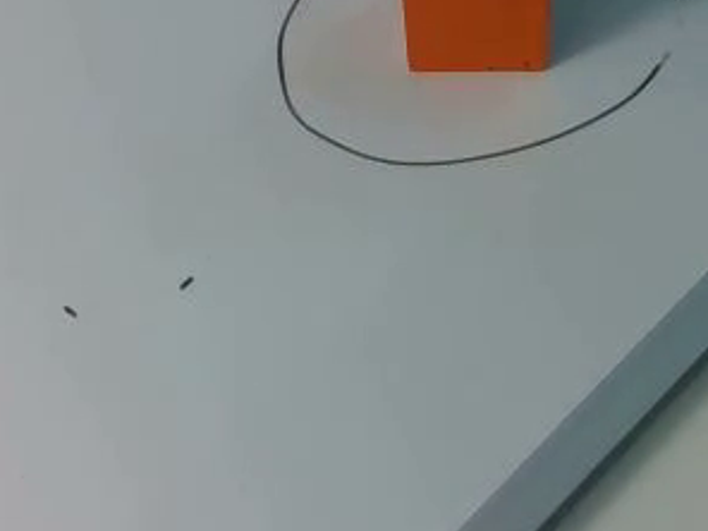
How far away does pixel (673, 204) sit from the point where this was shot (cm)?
roughly 47.3 cm
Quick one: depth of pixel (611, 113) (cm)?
roughly 49.8 cm
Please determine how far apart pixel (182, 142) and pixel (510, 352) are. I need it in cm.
roughly 14.2 cm
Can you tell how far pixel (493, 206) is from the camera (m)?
roughly 0.479 m
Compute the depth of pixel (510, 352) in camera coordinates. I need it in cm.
roughly 44.5 cm
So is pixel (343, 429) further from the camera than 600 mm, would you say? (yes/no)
no
